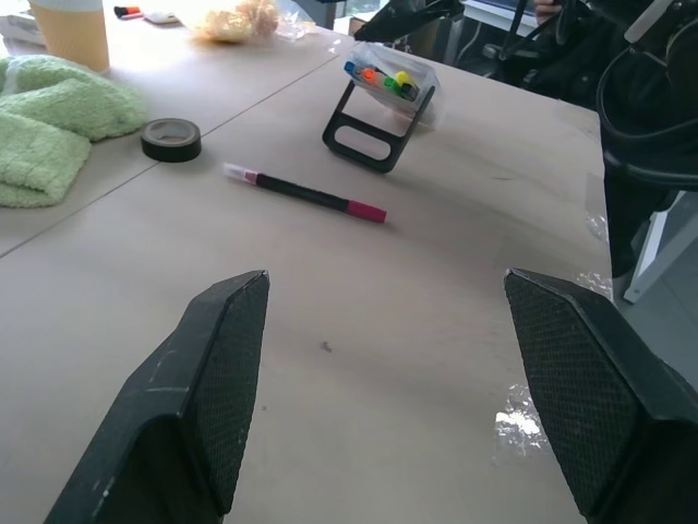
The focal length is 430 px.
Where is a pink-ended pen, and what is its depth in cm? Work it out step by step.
Position in the image: (354, 207)
Opposite edges: (225, 168), (385, 217)
Span in the image = sqrt((385 - 225)^2 + (217 - 168)^2) = 167 px
Physical span ≈ 14.3 cm
Depth = focal length * physical span / span in the image = 430 * 14.3 / 167 = 36.8 cm
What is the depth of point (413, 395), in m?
0.237
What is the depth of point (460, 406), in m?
0.237
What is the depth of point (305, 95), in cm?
50.5
